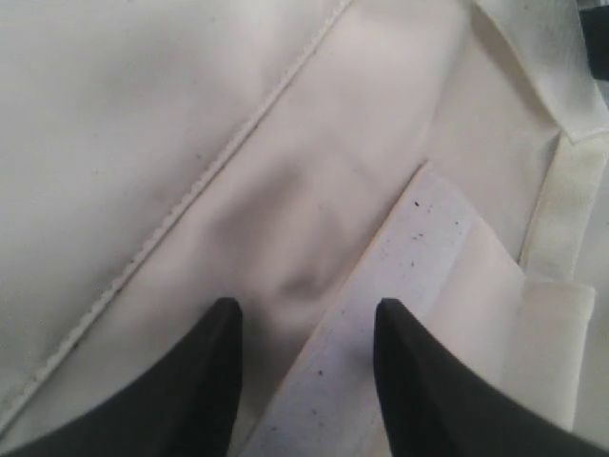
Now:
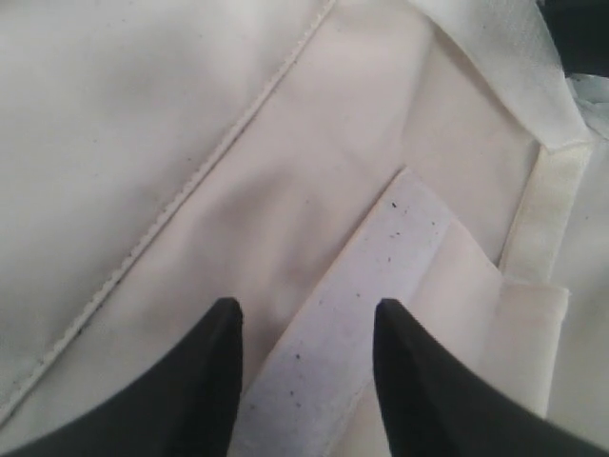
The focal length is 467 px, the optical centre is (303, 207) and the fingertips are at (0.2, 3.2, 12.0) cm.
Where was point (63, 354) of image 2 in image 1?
[57, 370]
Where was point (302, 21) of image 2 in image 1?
[324, 7]
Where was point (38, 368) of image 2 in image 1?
[30, 385]
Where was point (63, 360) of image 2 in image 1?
[57, 376]
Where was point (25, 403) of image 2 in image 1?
[16, 422]
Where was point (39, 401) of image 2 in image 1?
[31, 420]
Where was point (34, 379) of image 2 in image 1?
[26, 397]
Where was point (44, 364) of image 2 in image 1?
[37, 380]
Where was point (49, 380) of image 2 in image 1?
[42, 398]
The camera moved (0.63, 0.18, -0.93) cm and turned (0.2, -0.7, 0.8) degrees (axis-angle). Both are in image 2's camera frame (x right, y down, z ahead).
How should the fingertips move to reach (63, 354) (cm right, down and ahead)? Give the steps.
Same point in image 1: (57, 370)
Lens distortion: small
Corrected for the turn = (57, 370) rotated by (-0.2, 0.7, -0.8) degrees = (66, 374)
Disparity in y = 374 - 354 = 20 px
Pixels from centre = 374 - 207 = 167 px
Depth = (focal length × move down - pixels from centre × move ahead) / disparity = (467 × 0.18 - 167 × (-0.93)) / 20 = (84.06 - (-155.31)) / 20 = 239.37 / 20 = 12.0 cm
Right of the camera = (x - centre x) × depth / focal length = (63 - 303) × 12.0 / 467 = -6.2 cm
Down from the camera = (y - centre y) × depth / focal length = (354 - 207) × 12.0 / 467 = 3.8 cm
From the fingertips = (right, down, depth) - fingertips = (-6.2, 3.8, 12.0) - (0.2, 3.2, 12.0) = (-6.4, 0.6, 0.0) cm
Is that point where the fingertips would close? no
